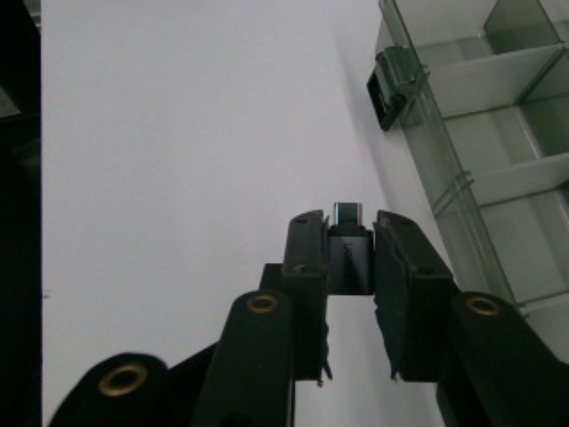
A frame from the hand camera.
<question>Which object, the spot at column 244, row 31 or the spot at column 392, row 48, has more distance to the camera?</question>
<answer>The spot at column 244, row 31.</answer>
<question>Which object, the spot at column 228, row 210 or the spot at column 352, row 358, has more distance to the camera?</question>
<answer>The spot at column 228, row 210.</answer>
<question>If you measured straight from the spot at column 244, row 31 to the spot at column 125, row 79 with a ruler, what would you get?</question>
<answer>6.9 cm.</answer>
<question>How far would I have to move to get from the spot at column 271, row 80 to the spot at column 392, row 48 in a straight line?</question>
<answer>6.7 cm.</answer>
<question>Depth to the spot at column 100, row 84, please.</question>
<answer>20.8 cm.</answer>
